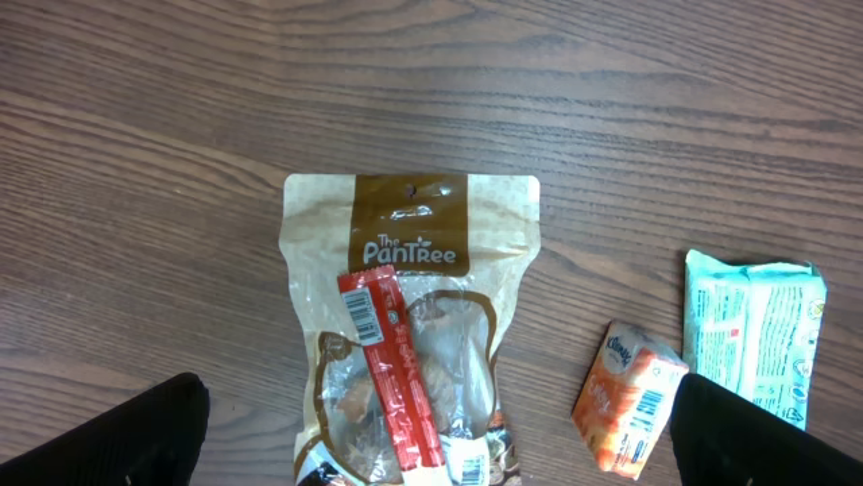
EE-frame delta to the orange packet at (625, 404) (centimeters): right 10.8, down 11.5, forward 10.8
